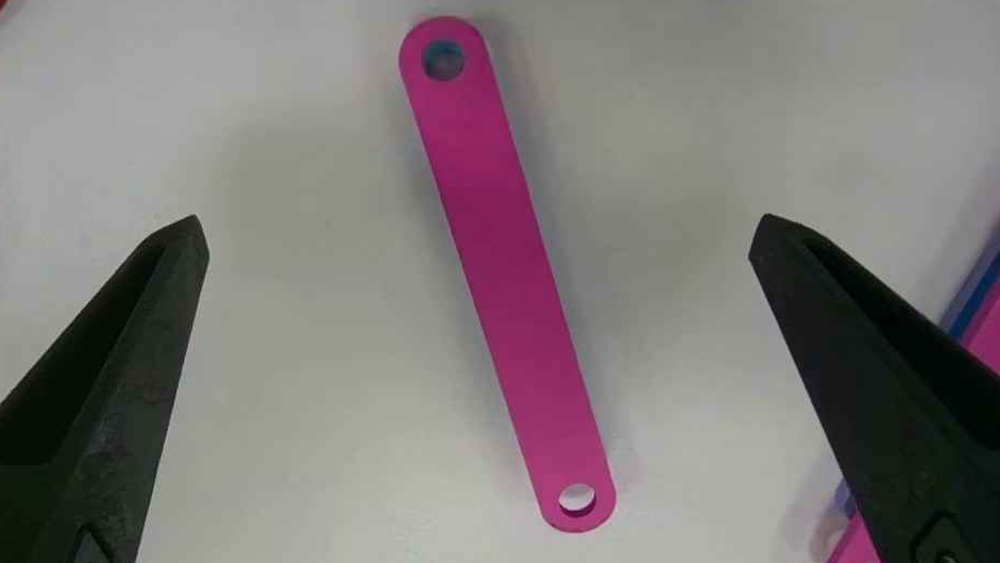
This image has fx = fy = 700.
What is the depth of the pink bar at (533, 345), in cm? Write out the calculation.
Physical size ≈ 13.0 cm
Edges: (430, 20), (591, 528)
Size in pixels = √((591 − 430)² + (528 − 20)²) = 533 px
Depth = focal length × physical size / size in pixels = 700 × 13.0 / 533 = 17.1 cm
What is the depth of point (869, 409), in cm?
9.0
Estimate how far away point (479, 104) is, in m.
0.16
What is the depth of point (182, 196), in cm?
17.3
